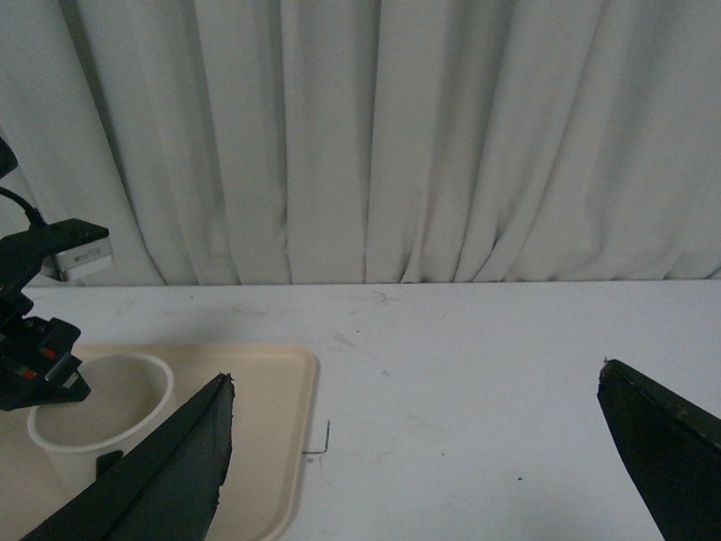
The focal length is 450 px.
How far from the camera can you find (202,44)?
0.43 m

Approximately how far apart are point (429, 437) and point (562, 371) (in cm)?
17.8

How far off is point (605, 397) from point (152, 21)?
504 mm

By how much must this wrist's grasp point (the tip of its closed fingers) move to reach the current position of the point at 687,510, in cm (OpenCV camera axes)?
(4.7, 1.6, -2.6)

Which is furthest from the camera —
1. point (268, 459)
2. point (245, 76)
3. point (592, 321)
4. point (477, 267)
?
point (477, 267)

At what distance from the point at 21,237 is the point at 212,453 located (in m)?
0.30

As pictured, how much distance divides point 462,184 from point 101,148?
42.2 cm

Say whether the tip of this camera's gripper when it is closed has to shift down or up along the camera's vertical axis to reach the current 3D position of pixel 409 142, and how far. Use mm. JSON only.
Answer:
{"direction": "up", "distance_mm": 166}

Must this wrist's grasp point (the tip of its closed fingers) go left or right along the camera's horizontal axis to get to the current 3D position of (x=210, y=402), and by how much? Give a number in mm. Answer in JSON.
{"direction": "left", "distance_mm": 38}

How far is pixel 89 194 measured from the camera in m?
0.54

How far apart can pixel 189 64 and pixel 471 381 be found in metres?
0.44

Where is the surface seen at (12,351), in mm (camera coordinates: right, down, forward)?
(-222, 48, 283)

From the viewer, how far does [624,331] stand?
540 mm

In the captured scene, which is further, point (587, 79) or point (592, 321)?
point (592, 321)

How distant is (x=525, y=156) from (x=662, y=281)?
0.32m

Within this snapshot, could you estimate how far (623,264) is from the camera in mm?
620

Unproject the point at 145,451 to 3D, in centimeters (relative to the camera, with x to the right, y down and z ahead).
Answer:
(-3.7, 3.0, 7.7)

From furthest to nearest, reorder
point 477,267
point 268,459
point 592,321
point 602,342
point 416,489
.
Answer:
point 477,267 → point 592,321 → point 602,342 → point 268,459 → point 416,489

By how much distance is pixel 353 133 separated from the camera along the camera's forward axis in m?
0.48

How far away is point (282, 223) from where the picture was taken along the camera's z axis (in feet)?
1.83

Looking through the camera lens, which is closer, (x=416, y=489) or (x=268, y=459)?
(x=416, y=489)

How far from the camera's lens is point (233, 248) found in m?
0.58

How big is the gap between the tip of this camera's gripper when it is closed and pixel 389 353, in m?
0.42

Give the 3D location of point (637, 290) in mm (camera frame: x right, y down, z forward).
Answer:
(384, 20, 620)

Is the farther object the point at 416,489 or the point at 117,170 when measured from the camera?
the point at 117,170

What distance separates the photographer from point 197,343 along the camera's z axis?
532 mm

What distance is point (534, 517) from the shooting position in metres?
0.34
